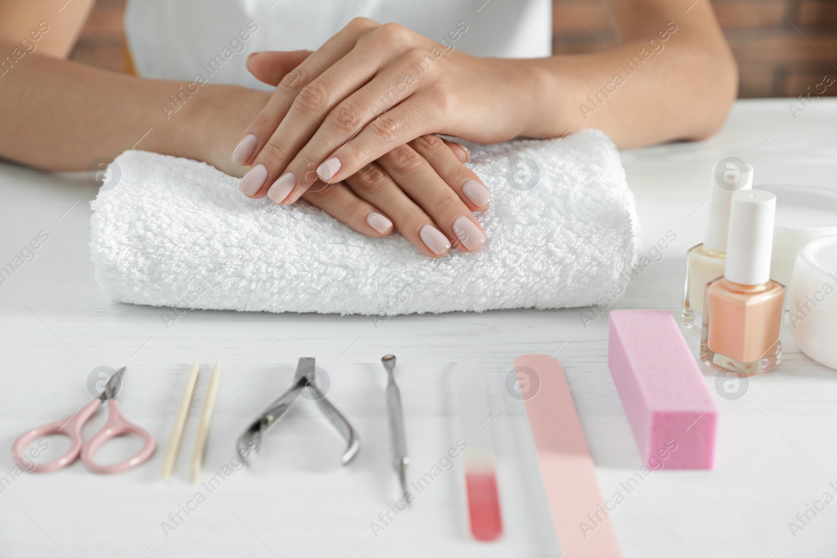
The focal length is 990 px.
Sanity check: how long is the rolled white towel really, in cm? 32.0
What width must the gripper clear to close on the double-ended metal tool at (396, 425), in cm? 0.7
Grasp planning: width of the glass nail file at (478, 454), in cm? 1.4
